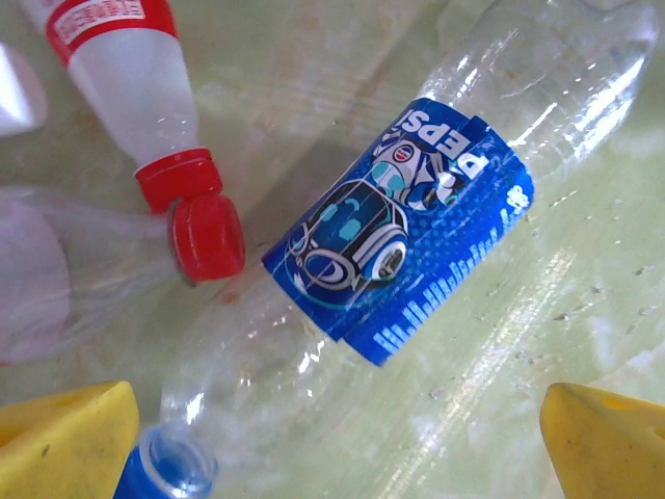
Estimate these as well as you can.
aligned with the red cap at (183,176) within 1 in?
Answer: No
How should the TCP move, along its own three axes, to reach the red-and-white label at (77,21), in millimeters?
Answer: Left: 89 mm / up: 73 mm / forward: 87 mm
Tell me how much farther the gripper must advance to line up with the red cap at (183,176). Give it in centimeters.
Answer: 7.8 cm
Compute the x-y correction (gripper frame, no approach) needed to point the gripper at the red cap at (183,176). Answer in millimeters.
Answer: Left: 59 mm / up: 21 mm
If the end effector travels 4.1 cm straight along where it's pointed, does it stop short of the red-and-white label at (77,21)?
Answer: Yes
